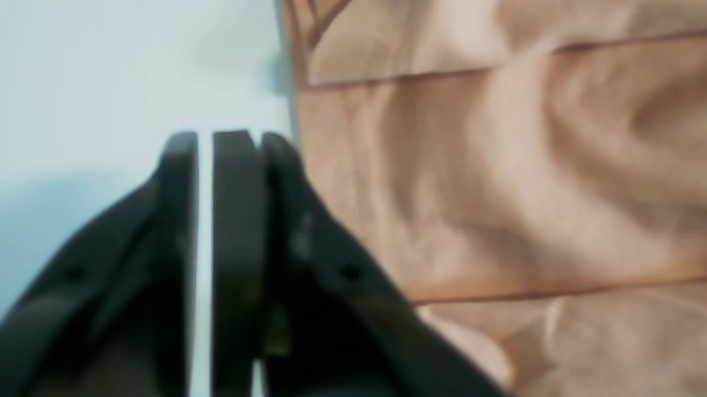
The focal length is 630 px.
- Give the depth of the point at (17, 337) relative to the camera. Report lengths in inches. Number only.
= 2.6
- Relative to the camera, is the T-shirt at (627, 137) farther off than the point at (131, 106)?
= No
- What is the depth value of the point at (70, 318) in inches? Number only.
= 2.8
- Between the point at (232, 102) and the T-shirt at (627, 137), how far is it in inches? Number only.
= 4.2
